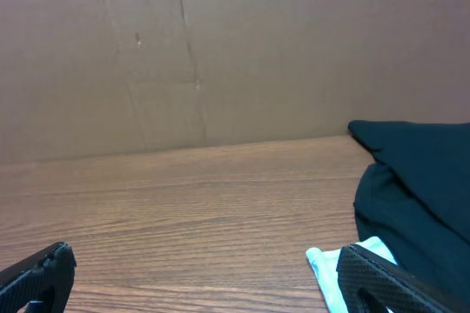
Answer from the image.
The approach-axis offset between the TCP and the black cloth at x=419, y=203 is 227 mm.
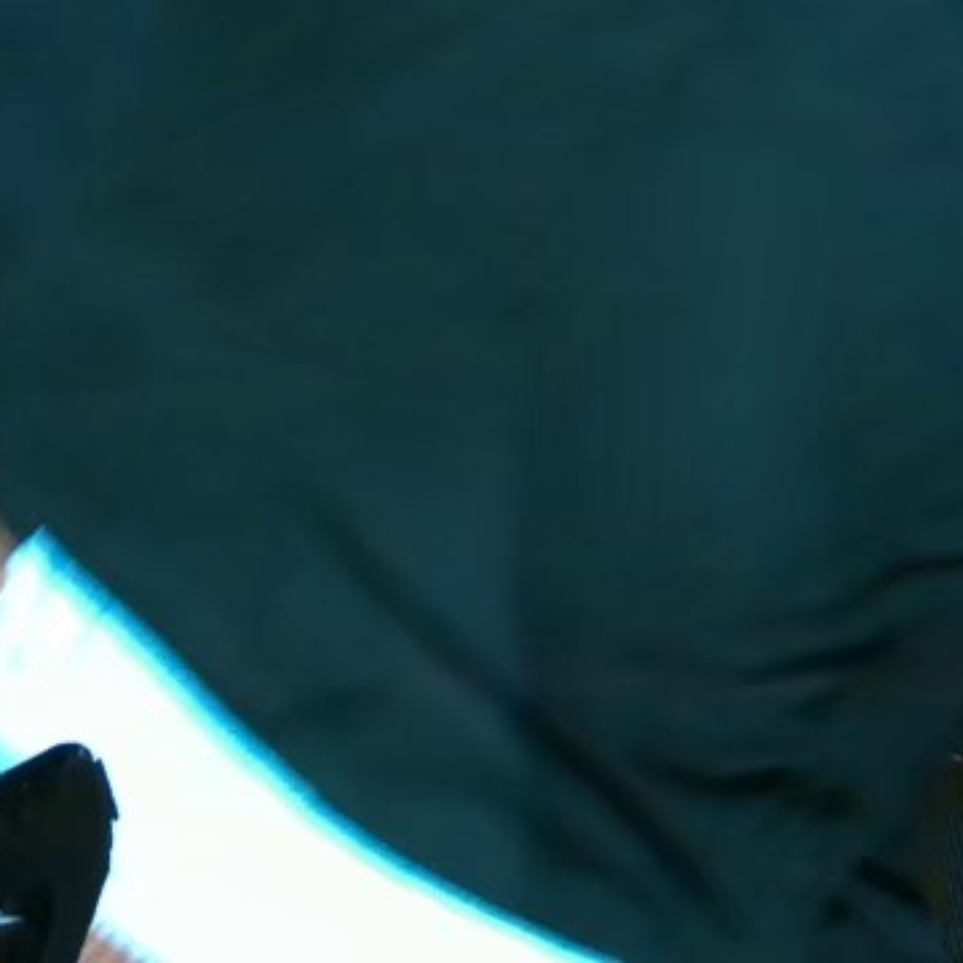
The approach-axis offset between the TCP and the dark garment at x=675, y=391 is 146 mm.
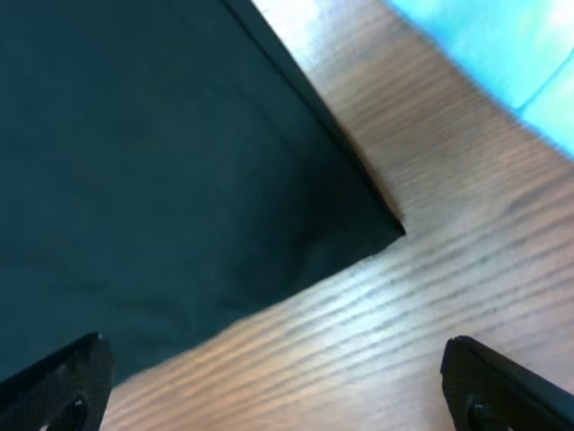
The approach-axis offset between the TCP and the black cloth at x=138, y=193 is 117 mm.
